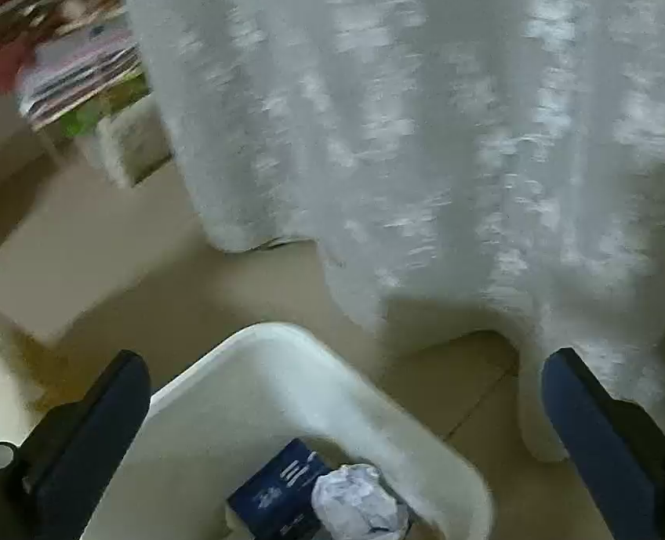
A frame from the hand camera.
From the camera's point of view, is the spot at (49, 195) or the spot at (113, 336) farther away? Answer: spot at (49, 195)
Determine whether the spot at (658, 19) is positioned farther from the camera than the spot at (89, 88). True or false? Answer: False
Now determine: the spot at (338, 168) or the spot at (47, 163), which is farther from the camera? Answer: spot at (47, 163)
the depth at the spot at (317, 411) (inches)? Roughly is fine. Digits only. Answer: 16
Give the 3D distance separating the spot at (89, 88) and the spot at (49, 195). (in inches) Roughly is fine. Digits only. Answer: 14
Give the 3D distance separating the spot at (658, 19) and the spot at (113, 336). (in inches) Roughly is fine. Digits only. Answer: 31
